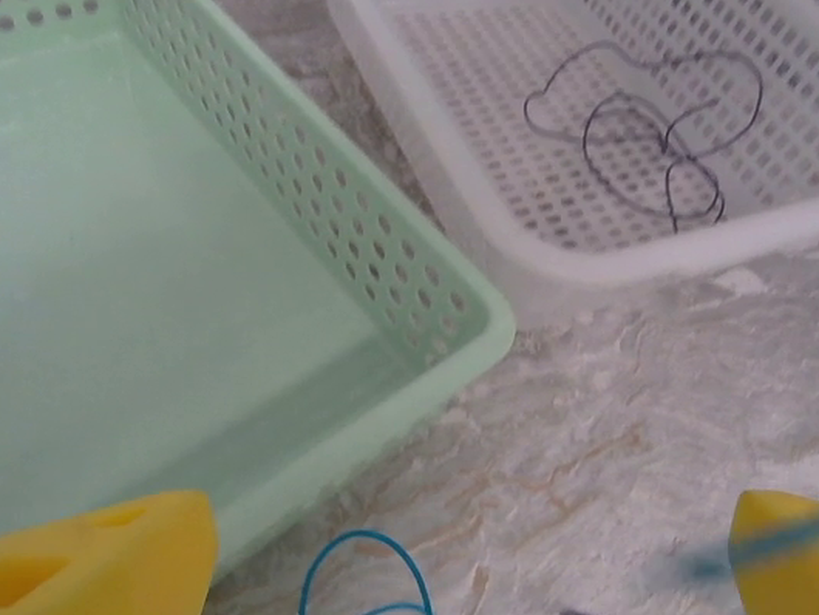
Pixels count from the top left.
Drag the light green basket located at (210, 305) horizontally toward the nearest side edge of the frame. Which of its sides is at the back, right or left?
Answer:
Right
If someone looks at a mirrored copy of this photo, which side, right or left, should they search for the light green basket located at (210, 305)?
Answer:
Right
